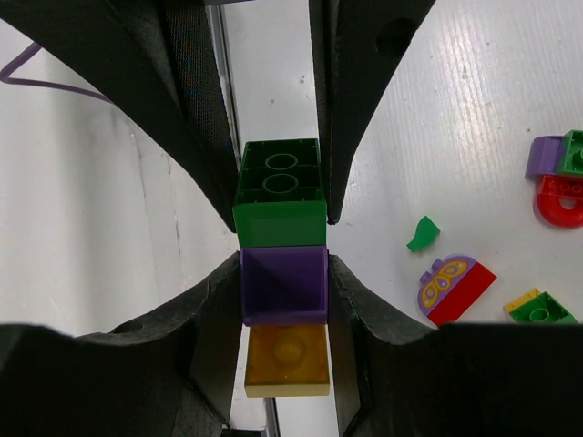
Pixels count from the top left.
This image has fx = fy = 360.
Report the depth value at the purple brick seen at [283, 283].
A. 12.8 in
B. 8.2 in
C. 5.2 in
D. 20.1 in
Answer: C.
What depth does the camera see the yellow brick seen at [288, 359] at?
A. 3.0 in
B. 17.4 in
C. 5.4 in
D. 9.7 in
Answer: C.
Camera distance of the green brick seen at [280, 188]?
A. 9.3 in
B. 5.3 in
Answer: B.
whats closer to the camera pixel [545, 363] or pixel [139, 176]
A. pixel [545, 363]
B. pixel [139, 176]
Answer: A.
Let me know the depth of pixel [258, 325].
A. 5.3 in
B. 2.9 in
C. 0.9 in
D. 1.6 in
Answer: A.
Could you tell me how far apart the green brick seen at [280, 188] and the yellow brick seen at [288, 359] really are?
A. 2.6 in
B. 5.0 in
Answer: A.
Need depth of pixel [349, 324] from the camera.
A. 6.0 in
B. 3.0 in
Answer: B.
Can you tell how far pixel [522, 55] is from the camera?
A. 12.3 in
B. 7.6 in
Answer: A.
